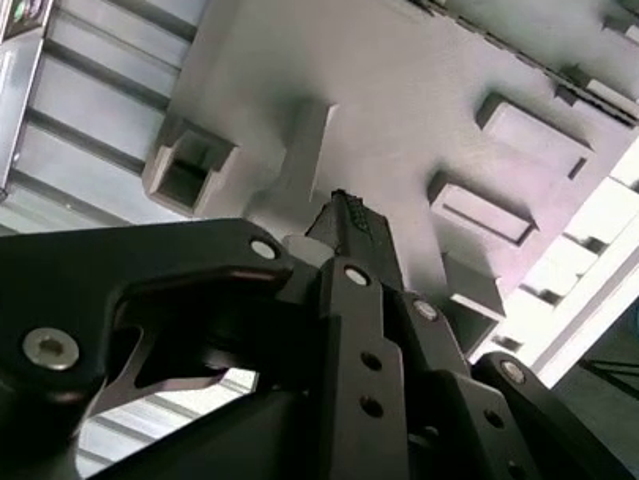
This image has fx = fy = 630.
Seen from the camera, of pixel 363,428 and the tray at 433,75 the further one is the tray at 433,75.
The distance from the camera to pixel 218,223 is 4.7 in.
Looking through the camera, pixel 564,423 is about 4.5 in away.
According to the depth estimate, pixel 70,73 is 12.8 in from the camera.
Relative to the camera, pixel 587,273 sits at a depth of 14.2 in.
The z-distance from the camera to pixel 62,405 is 2.8 in.
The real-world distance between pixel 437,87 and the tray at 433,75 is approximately 0.3 in.
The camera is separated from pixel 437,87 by 12.2 in.
